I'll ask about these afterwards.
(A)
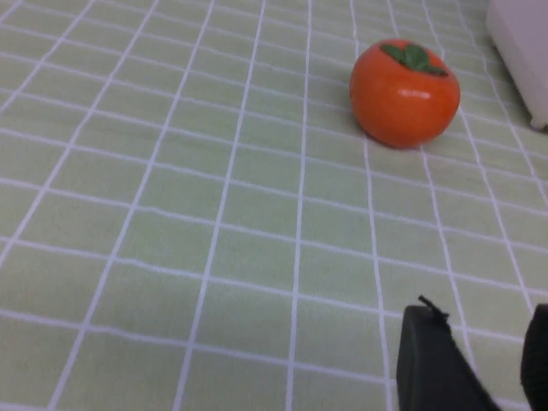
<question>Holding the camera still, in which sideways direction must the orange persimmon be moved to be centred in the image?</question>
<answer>left</answer>
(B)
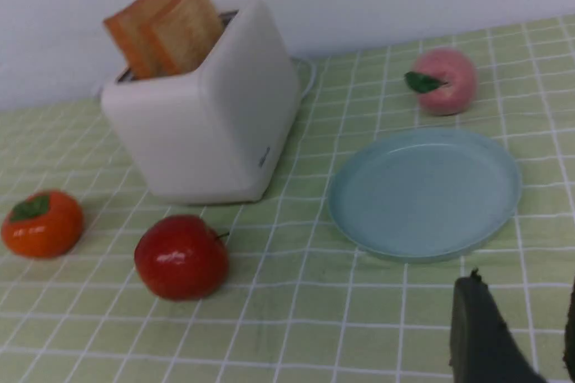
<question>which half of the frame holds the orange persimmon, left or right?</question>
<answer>left</answer>
